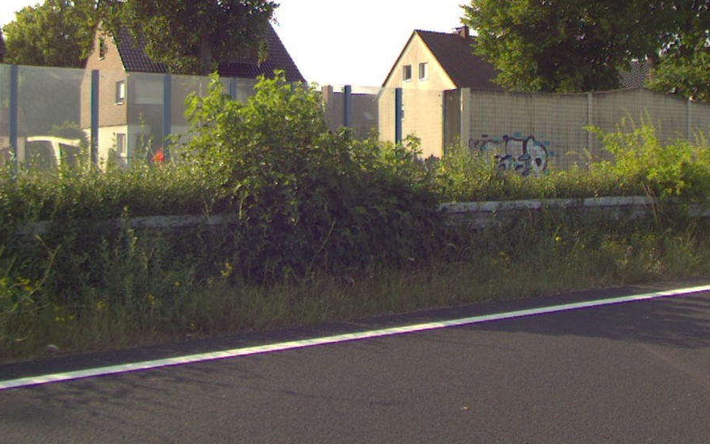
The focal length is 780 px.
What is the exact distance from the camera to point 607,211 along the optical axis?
1037 centimetres

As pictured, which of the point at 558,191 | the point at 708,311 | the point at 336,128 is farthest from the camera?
the point at 558,191

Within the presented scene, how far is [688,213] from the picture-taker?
36.0ft

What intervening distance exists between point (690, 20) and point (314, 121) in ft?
121

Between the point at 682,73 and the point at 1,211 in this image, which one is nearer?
the point at 1,211

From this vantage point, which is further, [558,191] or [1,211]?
[558,191]

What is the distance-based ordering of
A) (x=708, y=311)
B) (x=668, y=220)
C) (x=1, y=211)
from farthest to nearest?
(x=668, y=220)
(x=708, y=311)
(x=1, y=211)

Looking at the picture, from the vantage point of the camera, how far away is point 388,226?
808 centimetres

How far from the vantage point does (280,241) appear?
7.25 meters

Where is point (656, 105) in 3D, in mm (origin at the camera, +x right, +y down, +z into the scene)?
(11881, -4470, 31297)

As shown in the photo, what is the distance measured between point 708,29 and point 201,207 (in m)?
42.7

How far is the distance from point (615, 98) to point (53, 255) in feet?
88.7

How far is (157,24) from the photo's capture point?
25.5 metres

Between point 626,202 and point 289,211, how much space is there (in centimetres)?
551

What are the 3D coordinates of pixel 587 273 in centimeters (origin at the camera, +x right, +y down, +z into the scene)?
(253, 52, 880)

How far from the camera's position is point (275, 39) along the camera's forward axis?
47.8 metres

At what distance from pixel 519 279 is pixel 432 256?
925 millimetres

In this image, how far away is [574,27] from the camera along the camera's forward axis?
33459 millimetres

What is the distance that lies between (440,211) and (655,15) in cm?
3013

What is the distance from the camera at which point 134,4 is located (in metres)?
22.8

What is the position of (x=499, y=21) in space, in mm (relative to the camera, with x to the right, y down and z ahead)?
(6101, -8131, 32607)

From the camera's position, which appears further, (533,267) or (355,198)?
(533,267)

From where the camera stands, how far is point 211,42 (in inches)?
1026
